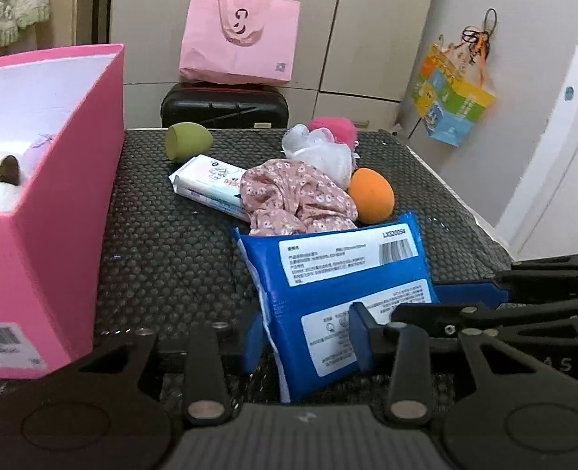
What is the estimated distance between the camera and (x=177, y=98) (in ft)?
2.75

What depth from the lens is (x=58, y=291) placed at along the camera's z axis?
0.398 feet

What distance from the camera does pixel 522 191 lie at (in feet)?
2.29

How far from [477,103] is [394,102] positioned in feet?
1.58

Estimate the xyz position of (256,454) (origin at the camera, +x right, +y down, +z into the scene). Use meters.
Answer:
(-0.006, 0.036, 0.049)

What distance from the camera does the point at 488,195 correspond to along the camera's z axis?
31.49 inches

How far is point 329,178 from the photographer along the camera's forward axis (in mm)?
291

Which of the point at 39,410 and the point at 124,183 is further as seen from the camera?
the point at 124,183

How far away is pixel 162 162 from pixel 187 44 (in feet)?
2.17

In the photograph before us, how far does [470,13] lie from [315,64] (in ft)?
1.78

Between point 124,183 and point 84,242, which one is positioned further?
point 124,183

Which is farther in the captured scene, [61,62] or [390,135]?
[390,135]

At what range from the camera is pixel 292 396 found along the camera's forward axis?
147 mm

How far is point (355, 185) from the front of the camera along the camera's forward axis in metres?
0.28

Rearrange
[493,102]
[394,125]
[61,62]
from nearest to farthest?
[61,62], [493,102], [394,125]

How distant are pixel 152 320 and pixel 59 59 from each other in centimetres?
28.2

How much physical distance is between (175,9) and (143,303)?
0.96m

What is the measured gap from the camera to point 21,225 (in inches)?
3.43

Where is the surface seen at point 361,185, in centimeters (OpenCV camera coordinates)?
(6.0, -4.1, 28.1)

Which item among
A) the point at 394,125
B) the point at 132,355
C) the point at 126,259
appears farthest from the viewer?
the point at 394,125

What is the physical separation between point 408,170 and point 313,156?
0.496ft

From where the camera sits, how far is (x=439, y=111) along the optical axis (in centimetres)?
82.1

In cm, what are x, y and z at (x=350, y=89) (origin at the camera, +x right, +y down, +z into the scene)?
(21.2, -51.1, 112.6)
